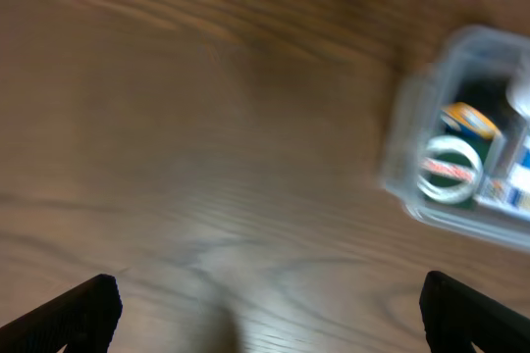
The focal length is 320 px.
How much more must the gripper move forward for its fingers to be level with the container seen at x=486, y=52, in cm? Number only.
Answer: 15.7
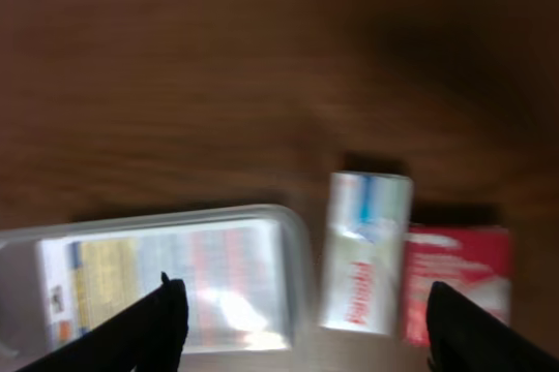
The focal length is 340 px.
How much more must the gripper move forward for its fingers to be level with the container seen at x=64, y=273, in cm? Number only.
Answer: 13.8
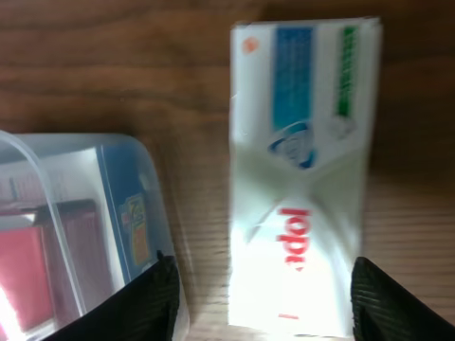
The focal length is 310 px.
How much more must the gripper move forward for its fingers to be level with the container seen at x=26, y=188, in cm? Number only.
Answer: 6.9
